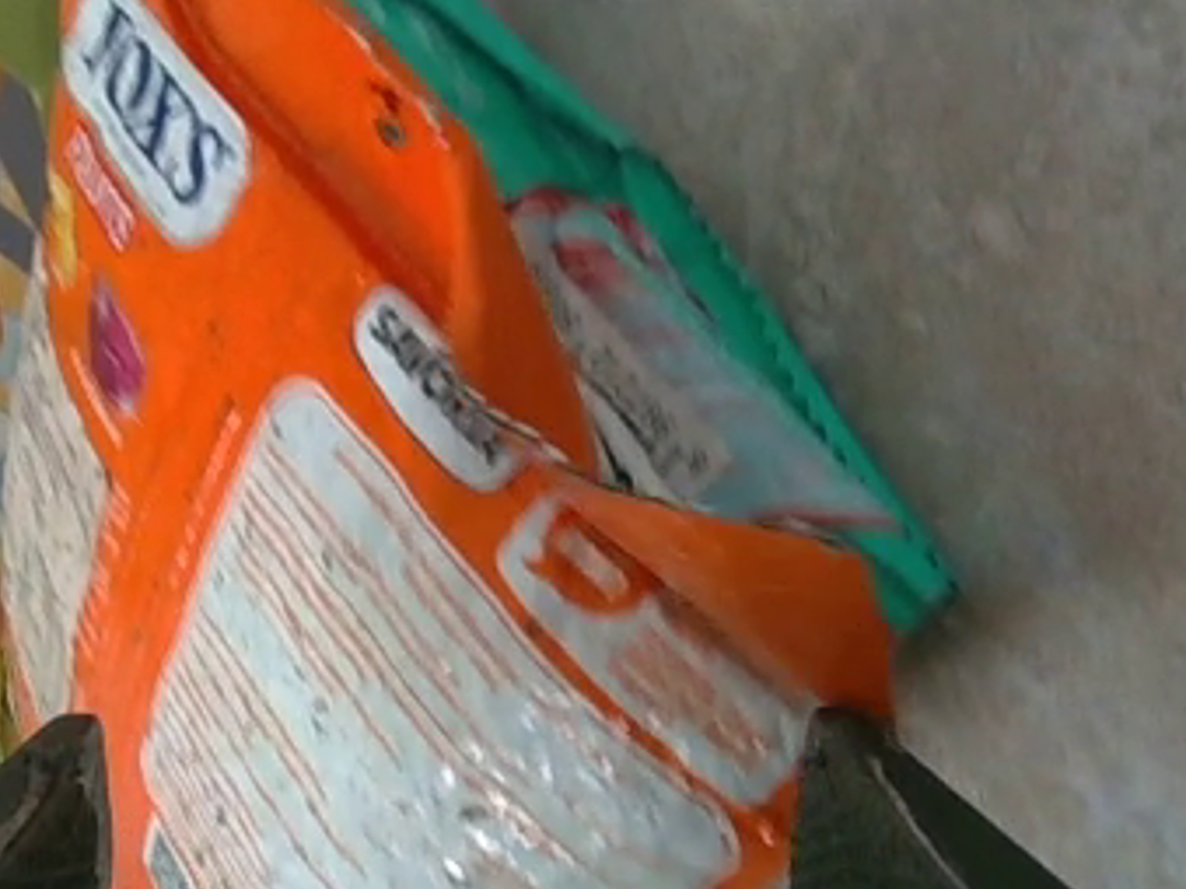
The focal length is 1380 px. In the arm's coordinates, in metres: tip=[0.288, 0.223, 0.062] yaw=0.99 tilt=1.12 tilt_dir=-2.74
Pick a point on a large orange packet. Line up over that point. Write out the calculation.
Large orange packet: at (344, 638)
Spot straight below the gripper: (652, 755)
Error right in the image ≈ -0.029 m
Error up in the image ≈ 0.005 m
Image right, in the arm's axes = (cos(yaw), sin(yaw)) = (cos(0.99), sin(0.99)) = (0.549, 0.836)
Image up, in the arm's axes = (-sin(yaw), cos(yaw)) = (-0.836, 0.549)
Move = error right · image right + error up · image up = -0.029 · (0.549, 0.836) + 0.005 · (-0.836, 0.549) = (-0.020, -0.021) m
Target = tip + move = (0.288, 0.223) + (-0.020, -0.021) = (0.268, 0.202) m
Distance to move = √((-0.020)² + (-0.021)²) = 0.029 m
Already lined up (within 0.02 m)? 0.029 ≥ 0.02, so no
